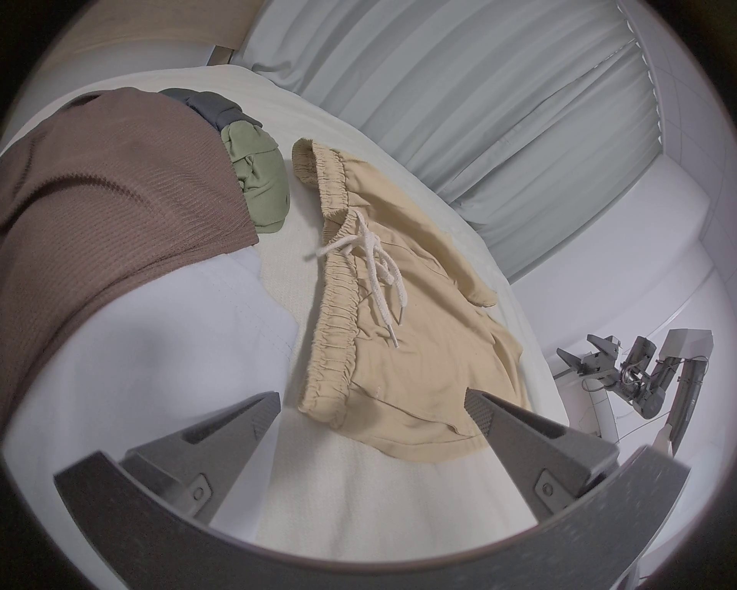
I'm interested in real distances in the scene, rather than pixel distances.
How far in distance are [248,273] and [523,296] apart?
234.4cm

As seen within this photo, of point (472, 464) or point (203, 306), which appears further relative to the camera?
point (472, 464)

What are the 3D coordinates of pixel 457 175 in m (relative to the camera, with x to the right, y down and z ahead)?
(0.557, -0.753, 1.067)

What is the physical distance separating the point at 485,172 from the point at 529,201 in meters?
0.52

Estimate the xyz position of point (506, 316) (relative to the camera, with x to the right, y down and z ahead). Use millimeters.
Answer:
(416, 62, 524)

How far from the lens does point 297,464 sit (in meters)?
0.09

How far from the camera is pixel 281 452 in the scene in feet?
0.28

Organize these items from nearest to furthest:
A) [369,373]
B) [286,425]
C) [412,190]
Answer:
[286,425], [369,373], [412,190]

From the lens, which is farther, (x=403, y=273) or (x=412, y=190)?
(x=412, y=190)

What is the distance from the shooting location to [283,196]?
17.0 cm

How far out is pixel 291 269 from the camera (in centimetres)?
15.5

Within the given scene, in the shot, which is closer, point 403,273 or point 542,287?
point 403,273

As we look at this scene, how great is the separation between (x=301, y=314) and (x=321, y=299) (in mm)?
18

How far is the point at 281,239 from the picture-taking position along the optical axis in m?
0.17

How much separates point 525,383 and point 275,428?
0.52m

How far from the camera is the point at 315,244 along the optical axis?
18.8 cm

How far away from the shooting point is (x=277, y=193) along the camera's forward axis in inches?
6.31

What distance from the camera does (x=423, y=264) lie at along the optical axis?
23.9cm

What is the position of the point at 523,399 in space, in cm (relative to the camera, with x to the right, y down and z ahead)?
(29.8, 20.0, 29.5)

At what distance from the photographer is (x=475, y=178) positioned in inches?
41.36

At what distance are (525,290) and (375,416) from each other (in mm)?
2289

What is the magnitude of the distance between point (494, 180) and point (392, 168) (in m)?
0.87

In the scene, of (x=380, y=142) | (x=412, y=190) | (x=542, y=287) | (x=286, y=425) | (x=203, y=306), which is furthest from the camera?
(x=542, y=287)
